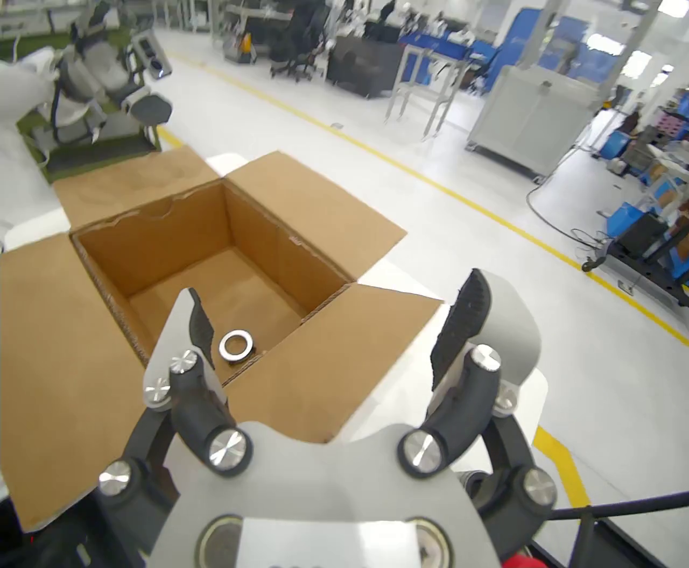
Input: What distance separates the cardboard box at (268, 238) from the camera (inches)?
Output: 17 in
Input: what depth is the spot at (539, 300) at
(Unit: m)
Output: 1.58 m
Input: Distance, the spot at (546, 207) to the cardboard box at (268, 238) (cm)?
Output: 300 cm
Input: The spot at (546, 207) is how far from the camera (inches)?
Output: 95 in
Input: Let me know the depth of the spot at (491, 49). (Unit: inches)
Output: 161 in
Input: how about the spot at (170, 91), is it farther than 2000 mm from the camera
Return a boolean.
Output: true
